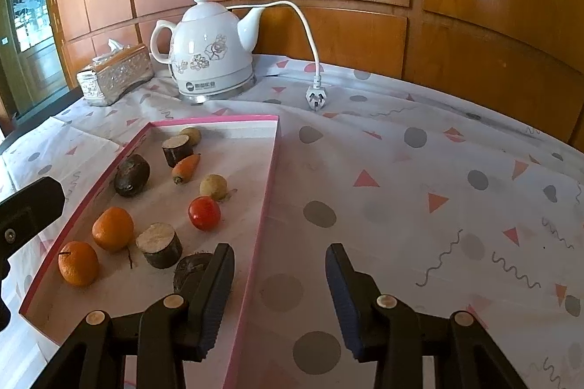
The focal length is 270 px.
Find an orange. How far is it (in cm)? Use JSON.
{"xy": [113, 231], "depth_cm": 19.1}
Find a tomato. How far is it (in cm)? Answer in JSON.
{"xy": [203, 211], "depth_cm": 21.2}
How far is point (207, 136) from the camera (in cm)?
33.9
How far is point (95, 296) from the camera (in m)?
0.169
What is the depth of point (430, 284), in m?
0.176
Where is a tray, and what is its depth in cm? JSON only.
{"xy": [237, 147], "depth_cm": 31.8}
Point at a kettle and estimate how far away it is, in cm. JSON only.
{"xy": [210, 58], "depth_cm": 39.6}
